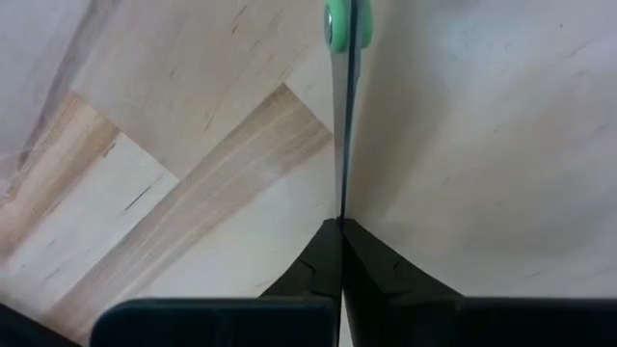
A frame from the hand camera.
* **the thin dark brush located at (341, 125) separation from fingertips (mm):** 40
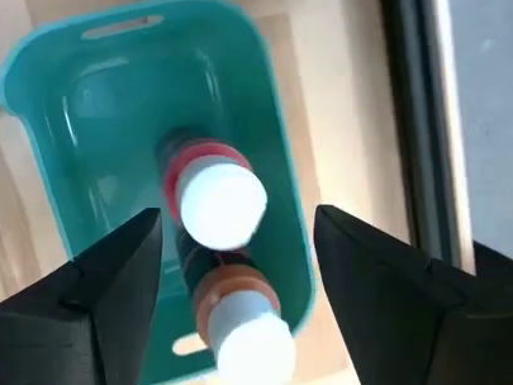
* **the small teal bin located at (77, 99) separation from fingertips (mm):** 136
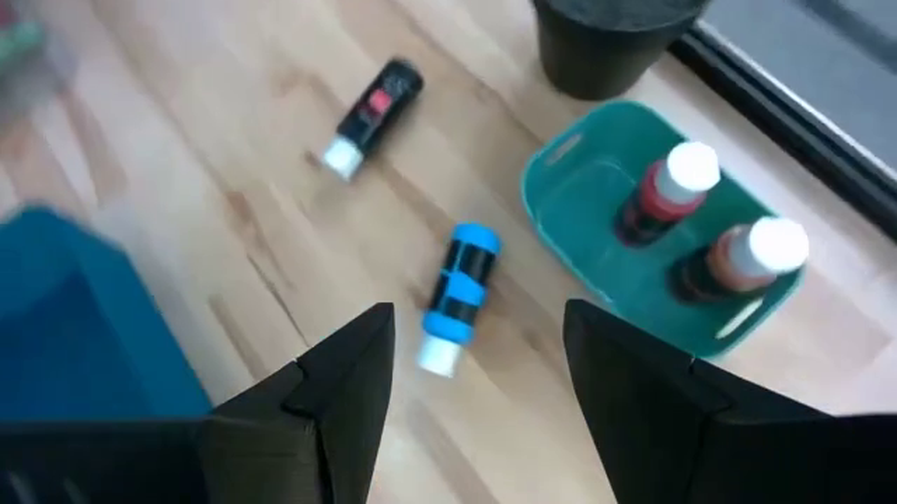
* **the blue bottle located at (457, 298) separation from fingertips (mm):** 183
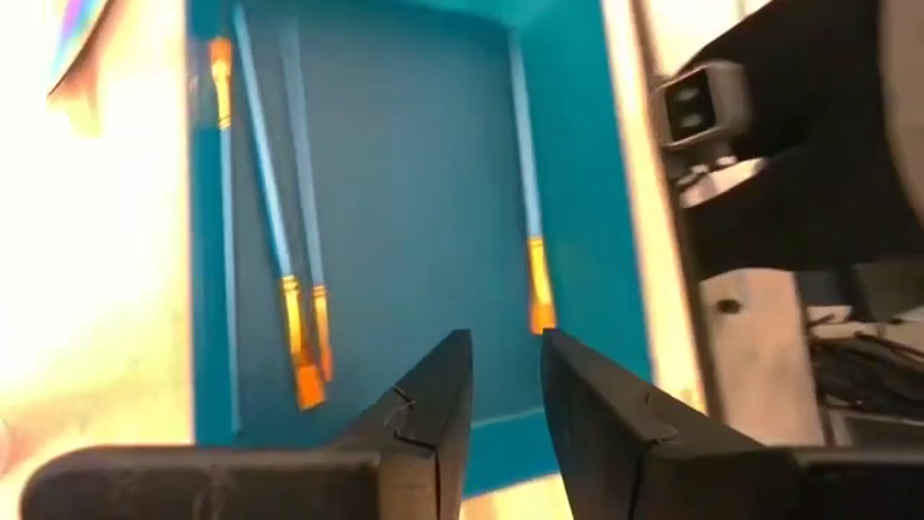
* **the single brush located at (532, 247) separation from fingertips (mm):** 164
